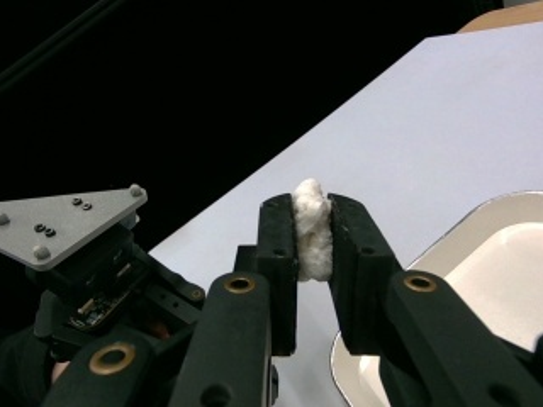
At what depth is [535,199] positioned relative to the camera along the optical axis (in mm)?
194

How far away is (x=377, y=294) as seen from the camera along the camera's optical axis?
0.076 meters

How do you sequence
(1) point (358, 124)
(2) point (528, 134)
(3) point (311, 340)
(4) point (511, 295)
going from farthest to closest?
(1) point (358, 124) → (2) point (528, 134) → (3) point (311, 340) → (4) point (511, 295)

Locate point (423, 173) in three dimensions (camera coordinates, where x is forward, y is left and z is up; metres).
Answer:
(0.296, -0.123, 0.024)

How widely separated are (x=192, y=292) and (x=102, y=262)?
57mm

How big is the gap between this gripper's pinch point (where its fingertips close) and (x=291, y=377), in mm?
146

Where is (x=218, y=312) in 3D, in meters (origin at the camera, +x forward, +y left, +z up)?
(0.061, 0.009, -0.018)

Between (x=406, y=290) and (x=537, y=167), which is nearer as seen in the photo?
(x=406, y=290)

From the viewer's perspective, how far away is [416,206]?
27.2 cm

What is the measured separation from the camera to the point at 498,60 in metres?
0.365

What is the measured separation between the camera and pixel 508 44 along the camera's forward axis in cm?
37.7

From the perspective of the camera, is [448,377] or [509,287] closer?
[448,377]

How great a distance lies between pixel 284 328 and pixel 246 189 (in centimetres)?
40.5

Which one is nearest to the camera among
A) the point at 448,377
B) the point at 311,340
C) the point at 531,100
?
the point at 448,377

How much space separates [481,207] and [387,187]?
0.107 m

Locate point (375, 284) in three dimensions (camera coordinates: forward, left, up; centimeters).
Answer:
(7.6, -2.2, -1.7)

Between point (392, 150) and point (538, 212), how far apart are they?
6.69 inches

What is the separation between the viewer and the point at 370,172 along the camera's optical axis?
1.129 ft

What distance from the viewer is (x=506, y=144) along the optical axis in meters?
0.265

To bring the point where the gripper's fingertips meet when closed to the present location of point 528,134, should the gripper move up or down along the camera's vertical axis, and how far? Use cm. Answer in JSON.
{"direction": "up", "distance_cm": 5.6}

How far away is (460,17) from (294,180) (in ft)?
4.017

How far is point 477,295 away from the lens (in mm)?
189

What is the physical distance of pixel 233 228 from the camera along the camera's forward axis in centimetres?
41.8

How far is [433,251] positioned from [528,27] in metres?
0.325

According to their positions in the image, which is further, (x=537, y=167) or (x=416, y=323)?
(x=537, y=167)

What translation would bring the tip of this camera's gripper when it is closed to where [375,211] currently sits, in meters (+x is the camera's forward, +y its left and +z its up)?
(0.183, -0.073, 0.000)

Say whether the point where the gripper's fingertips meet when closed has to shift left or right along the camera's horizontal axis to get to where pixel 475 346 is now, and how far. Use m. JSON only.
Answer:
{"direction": "right", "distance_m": 0.019}
